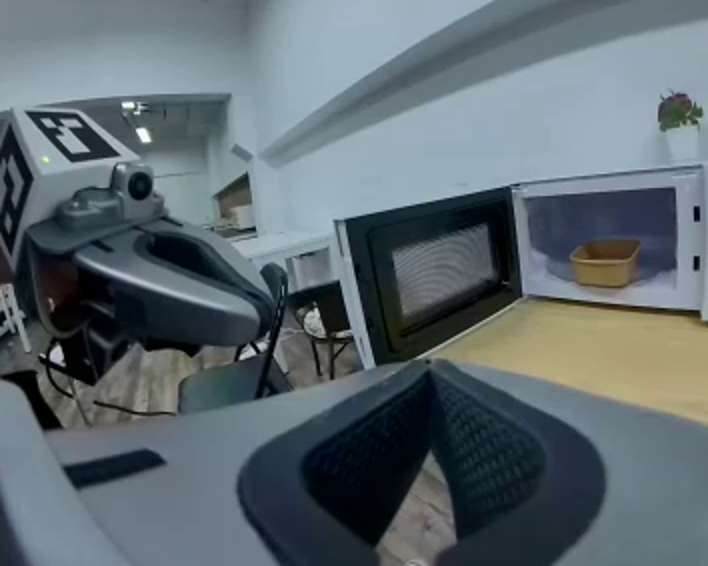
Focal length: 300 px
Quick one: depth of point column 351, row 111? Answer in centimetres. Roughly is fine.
Approximately 150 centimetres.
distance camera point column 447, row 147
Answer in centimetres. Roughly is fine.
Close to 101 centimetres.
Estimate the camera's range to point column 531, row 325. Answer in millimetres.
Its depth is about 492 millimetres.
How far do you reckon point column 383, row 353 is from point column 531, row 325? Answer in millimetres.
Just about 276 millimetres.
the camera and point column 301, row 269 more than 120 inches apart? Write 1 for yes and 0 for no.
0
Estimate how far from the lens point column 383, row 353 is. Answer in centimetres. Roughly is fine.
Around 45 centimetres.
